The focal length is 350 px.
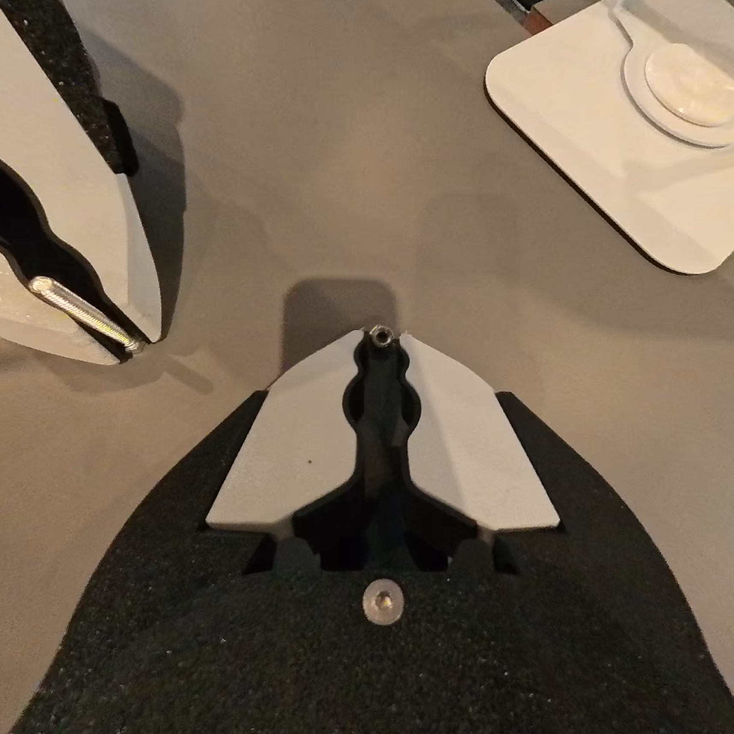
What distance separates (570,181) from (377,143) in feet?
0.35

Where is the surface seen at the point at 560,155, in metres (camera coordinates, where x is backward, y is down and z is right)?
(-0.181, -0.115, 0.106)

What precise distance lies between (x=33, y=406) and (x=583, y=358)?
221mm

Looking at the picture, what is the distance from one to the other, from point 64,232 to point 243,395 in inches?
2.86

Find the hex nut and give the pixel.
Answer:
(381, 334)

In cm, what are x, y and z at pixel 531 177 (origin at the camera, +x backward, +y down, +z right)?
(-18.0, -10.2, 8.8)

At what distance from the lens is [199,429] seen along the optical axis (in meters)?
0.13

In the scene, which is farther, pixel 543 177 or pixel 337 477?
pixel 543 177

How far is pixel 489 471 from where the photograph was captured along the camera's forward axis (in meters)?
0.07

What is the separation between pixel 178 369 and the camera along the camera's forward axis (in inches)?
5.43

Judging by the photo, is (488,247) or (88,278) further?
(488,247)

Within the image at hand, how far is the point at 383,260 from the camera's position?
159 millimetres

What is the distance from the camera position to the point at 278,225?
0.519 ft

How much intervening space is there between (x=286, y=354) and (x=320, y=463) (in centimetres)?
7.6

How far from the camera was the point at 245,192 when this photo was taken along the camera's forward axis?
0.529 ft

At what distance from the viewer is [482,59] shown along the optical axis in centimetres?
20.0

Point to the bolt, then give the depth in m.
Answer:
(85,310), 0.110 m

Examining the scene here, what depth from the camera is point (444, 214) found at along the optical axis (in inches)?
6.64

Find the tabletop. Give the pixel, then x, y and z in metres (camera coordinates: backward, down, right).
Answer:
[328, 174], at (-0.168, -0.094, -0.018)

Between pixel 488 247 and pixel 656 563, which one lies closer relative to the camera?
pixel 656 563
